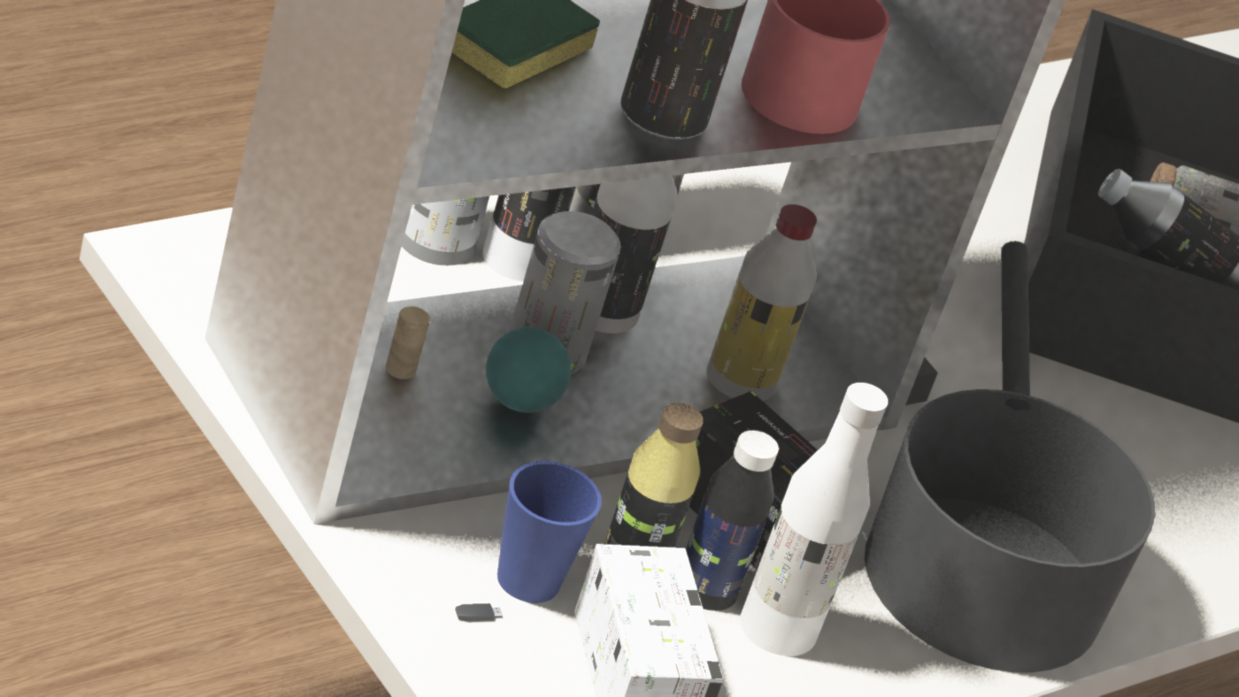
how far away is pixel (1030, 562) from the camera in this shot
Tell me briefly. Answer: 2.31 metres or so.
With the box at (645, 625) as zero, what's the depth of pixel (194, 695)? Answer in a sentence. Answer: It's 0.84 metres farther away.
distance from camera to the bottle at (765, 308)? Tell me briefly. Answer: 2.48 metres from the camera.
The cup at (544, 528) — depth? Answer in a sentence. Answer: It's roughly 2.25 metres from the lens.
